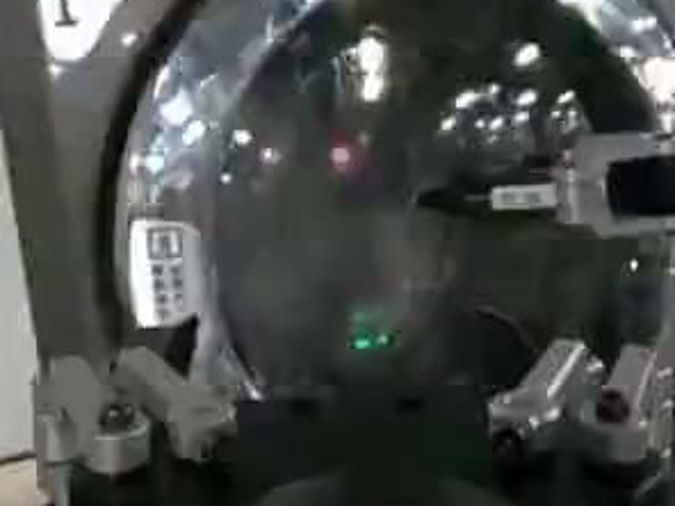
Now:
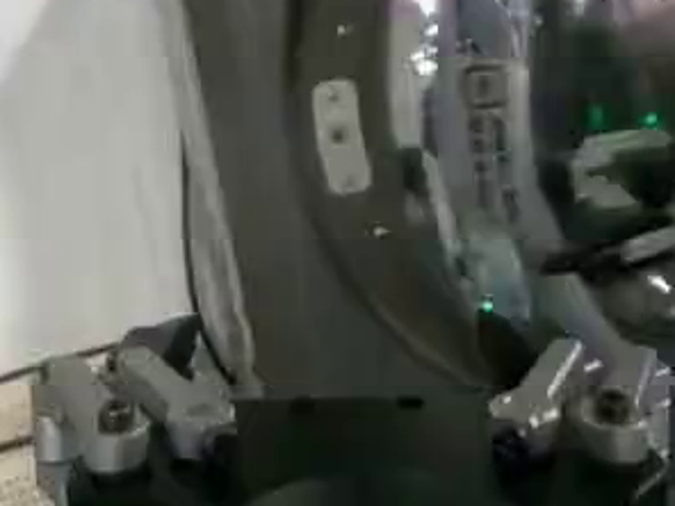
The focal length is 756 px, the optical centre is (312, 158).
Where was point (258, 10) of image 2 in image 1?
[72, 159]
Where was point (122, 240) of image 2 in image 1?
[16, 355]
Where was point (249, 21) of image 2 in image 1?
[63, 170]
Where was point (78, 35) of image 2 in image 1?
out of view
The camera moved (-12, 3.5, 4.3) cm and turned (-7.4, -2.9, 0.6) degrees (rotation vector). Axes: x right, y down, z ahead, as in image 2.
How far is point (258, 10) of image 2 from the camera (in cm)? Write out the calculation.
In image 1: (72, 159)
Lens distortion: small
With the camera's turn undone = (72, 159) rotated by (7.4, 2.9, -0.6) degrees = (111, 64)
Parallax in x = 111 - 258 = -147 px
Pixels from centre = 111 - 312 = -201 px
Depth = (focal length × move right - pixels from centre × move ahead) / parallax = (756 × (-12) - (-201) × 4.3) / (-147) = (-9072 - (-864.3)) / (-147) = -8207.7 / (-147) = 55.8 cm
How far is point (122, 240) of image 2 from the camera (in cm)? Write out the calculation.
In image 1: (16, 355)
Lens distortion: small
With the camera's turn undone = (16, 355) rotated by (7.4, 2.9, -0.6) degrees = (67, 254)
Parallax in x = 67 - 122 = -55 px
Pixels from centre = 67 - 312 = -245 px
Depth = (focal length × move right - pixels from centre × move ahead) / parallax = (756 × (-12) - (-245) × 4.3) / (-55) = (-9072 - (-1053.5)) / (-55) = -8018.5 / (-55) = 145.8 cm
